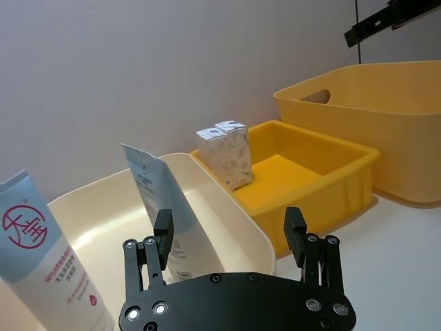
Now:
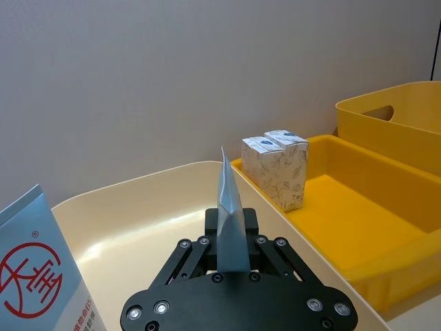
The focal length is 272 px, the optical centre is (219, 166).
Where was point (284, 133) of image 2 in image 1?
[230, 122]
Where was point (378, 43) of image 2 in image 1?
[304, 38]
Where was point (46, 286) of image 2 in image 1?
[36, 233]
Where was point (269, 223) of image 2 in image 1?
[213, 192]
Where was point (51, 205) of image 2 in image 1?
[46, 204]
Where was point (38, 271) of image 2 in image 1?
[29, 223]
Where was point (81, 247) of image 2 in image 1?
[75, 235]
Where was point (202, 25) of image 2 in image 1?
[149, 44]
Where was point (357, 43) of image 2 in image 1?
[285, 41]
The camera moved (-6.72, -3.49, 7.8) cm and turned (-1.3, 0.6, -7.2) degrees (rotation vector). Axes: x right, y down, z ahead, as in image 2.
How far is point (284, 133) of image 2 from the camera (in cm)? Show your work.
In image 1: (230, 122)
Lens distortion: small
With the camera's turn undone = (230, 122) rotated by (1.3, -0.6, 7.2) degrees = (233, 117)
Disparity in x = 233 − 284 = -51 px
Pixels from centre = 233 − 219 = 14 px
Depth = (focal length × move right − pixels from centre × move ahead) / disparity = (272 × (-6.72) − 14 × 7.8) / (-51) = (-1827.84 − 109.2) / (-51) = -1937.04 / (-51) = 38.0 cm
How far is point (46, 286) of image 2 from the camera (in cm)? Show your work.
In image 1: (36, 233)
Lens distortion: small
With the camera's turn undone = (36, 233) rotated by (1.3, -0.6, 7.2) degrees = (26, 203)
Disparity in y = 203 − 286 = -83 px
Pixels from centre = 203 − 166 = 37 px
Depth = (focal length × move down − pixels from centre × move ahead) / disparity = (272 × (-3.49) − 37 × 7.8) / (-83) = (-949.28 − 288.6) / (-83) = -1237.88 / (-83) = 14.9 cm
